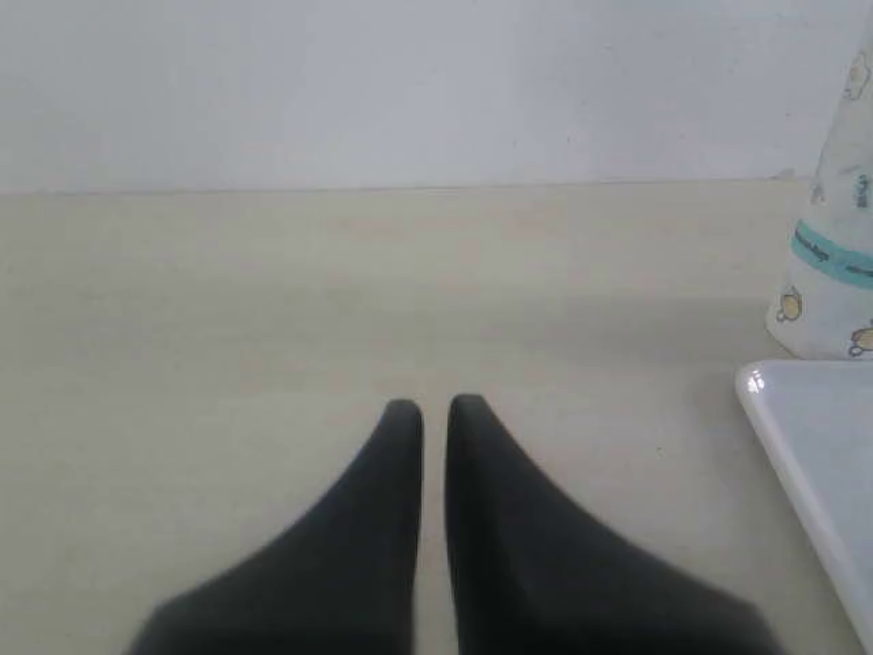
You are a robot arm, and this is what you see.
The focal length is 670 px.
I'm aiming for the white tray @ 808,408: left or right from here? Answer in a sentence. The white tray @ 808,408 is positioned to the gripper's right.
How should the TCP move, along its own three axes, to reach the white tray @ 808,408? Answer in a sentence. In the gripper's own frame, the offset from the fingertips to the white tray @ 808,408 is 0.212 meters right, 0.124 meters down and 0.240 meters forward.
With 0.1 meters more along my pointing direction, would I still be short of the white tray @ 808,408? yep
